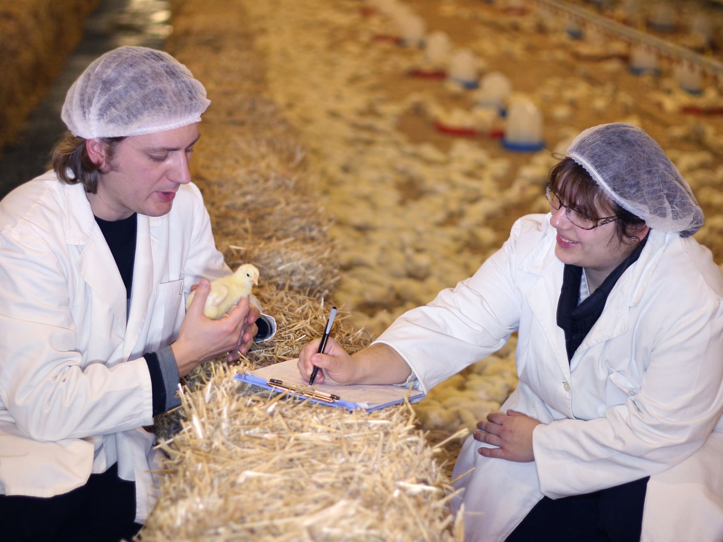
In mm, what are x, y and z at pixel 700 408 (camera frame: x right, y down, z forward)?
(841, 341, 1898)

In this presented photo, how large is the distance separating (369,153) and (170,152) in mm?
3589

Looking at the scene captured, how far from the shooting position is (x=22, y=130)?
4.87m

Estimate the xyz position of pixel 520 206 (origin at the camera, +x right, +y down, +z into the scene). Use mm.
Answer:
(1019, -415, 4906)

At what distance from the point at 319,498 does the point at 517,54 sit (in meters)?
7.24

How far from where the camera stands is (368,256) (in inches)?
160

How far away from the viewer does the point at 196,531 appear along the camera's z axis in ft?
4.55

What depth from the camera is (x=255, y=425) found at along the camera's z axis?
170 cm

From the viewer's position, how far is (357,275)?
12.8ft

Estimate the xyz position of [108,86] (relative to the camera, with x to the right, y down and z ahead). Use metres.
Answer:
(-0.63, -0.46, 1.88)

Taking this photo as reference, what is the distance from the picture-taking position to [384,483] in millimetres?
1538

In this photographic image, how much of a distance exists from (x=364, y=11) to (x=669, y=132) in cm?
501

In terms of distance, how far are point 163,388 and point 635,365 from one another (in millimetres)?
1221

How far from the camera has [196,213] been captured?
2.36 meters

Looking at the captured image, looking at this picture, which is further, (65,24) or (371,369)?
(65,24)

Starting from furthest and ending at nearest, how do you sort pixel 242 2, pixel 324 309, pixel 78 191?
pixel 242 2 > pixel 324 309 > pixel 78 191

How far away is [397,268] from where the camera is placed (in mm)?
4050

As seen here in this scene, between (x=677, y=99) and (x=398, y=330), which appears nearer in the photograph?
(x=398, y=330)

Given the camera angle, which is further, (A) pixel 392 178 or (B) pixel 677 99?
(B) pixel 677 99

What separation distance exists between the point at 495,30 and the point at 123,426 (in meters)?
8.15

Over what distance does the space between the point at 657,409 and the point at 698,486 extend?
0.75ft

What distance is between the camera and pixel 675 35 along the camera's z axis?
8654 mm

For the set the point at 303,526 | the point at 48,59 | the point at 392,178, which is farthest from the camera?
the point at 48,59
